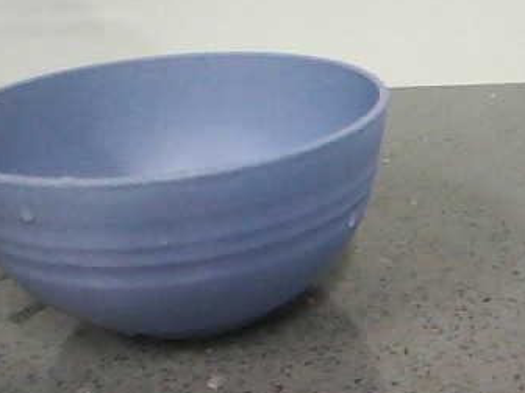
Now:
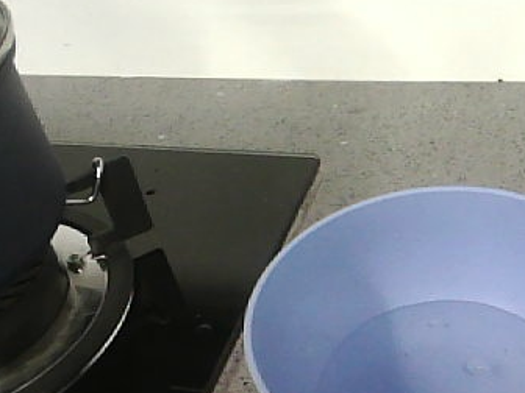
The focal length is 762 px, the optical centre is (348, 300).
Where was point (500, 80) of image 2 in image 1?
hidden
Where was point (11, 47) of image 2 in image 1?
out of view
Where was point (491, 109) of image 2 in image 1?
hidden
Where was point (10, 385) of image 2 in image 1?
out of view
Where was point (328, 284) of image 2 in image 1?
[61, 151]
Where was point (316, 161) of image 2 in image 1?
hidden
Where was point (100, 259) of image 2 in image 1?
out of view
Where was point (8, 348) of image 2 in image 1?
out of view
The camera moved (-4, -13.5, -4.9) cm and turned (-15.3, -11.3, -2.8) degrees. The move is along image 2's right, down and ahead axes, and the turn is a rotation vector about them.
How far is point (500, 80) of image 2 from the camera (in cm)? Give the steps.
Match in image 1: hidden, so can't triangulate
Estimated depth ≈ 53.9 cm
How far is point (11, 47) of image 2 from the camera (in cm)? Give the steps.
Match in image 1: out of view, so can't triangulate
Estimated depth ≈ 31.5 cm
